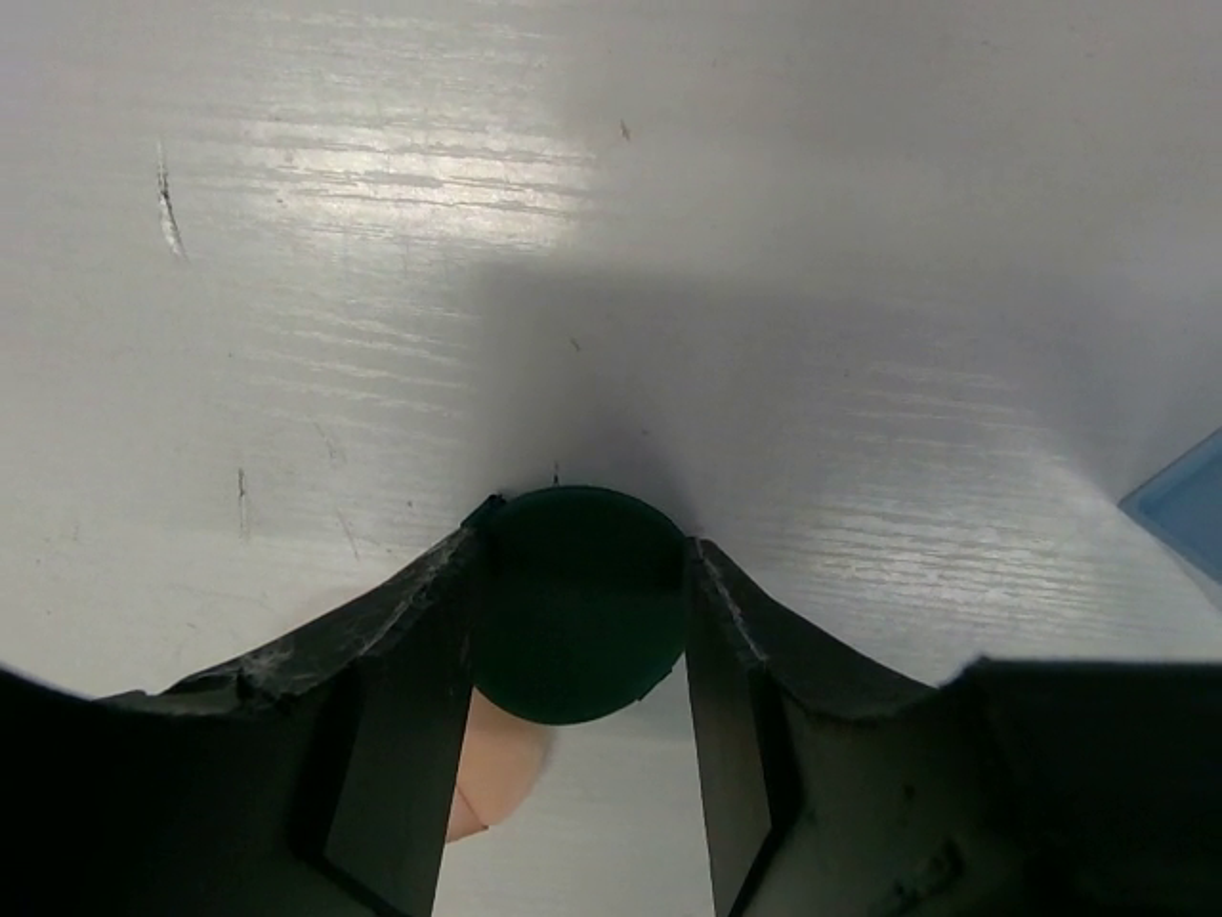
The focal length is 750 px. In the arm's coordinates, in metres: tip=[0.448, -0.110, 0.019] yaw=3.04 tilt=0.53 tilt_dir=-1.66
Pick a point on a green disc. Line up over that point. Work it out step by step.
Green disc: pixel (579, 635)
Where the gripper would land: (580, 549)
Error right in the picture ≈ 0.000 m
Error up in the picture ≈ -0.017 m
Picture right, in the arm's axes = (cos(yaw), sin(yaw)) = (cos(3.04), sin(3.04)) = (-0.995, 0.101)
Picture up, in the arm's axes = (-sin(yaw), cos(yaw)) = (-0.101, -0.995)
Move = error right * picture right + error up * picture up = 0.000 * (-0.995, 0.101) + (-0.017) * (-0.101, -0.995) = (0.002, 0.017) m
Target = tip + move = (0.448, -0.110) + (0.002, 0.017) = (0.450, -0.093) m
Distance to move = sqrt(0.002^2 + 0.017^2) = 0.017 m
Lined up to begin with (within 0.02 m)? 0.017 < 0.02, so yes
